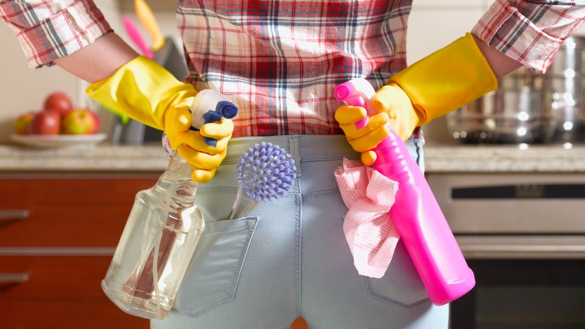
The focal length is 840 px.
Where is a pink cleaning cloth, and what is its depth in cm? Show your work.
Location: (369, 216)
Edge pixels: (359, 162), (378, 276)
Size in the image = √((378 - 359)² + (276 - 162)²) = 116 px
Actual size ≈ 11.9 cm
Distance from the camera = focal length · actual size / size in the image = 840 · 11.9 / 116 = 86.2 cm
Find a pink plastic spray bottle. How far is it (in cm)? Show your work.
Location: (415, 210)
Edge pixels: (354, 80), (455, 298)
Size in the image = √((455 - 354)² + (298 - 80)²) = 240 px
Actual size ≈ 24.9 cm
Distance from the camera = focal length · actual size / size in the image = 840 · 24.9 / 240 = 87.2 cm
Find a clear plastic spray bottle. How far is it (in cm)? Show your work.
Location: (161, 230)
Edge pixels: (130, 312), (215, 91)
Size in the image = √((215 - 130)² + (312 - 91)²) = 237 px
Actual size ≈ 25.9 cm
Distance from the camera = focal length · actual size / size in the image = 840 · 25.9 / 237 = 91.8 cm
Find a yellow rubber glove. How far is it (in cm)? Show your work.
Location: (420, 94)
Edge pixels: (347, 137), (485, 58)
Size in the image = √((485 - 347)² + (137 - 58)²) = 159 px
Actual size ≈ 17.6 cm
Distance from the camera = focal length · actual size / size in the image = 840 · 17.6 / 159 = 93.0 cm
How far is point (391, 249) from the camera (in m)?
0.860
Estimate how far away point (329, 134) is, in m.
0.923
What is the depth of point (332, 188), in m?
0.897
